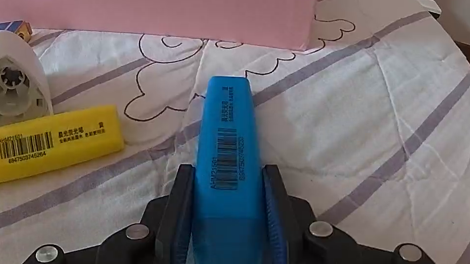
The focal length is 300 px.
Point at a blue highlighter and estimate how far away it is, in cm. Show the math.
Pixel: (227, 151)
Opposite edges: (194, 190), (263, 192)
Apparent size = √((263 − 194)² + (192 − 190)²) = 69 px
Physical size ≈ 2.4 cm
Distance from the camera = focal length × physical size / apparent size = 300 × 2.4 / 69 = 10.4 cm
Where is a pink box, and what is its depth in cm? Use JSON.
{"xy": [144, 5], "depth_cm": 17.2}
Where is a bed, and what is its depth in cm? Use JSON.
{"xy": [378, 118], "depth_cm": 14.0}
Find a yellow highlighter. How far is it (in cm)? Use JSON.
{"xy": [36, 146], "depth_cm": 11.4}
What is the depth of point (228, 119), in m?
0.13
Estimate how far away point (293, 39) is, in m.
0.17
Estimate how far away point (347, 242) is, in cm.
6.9
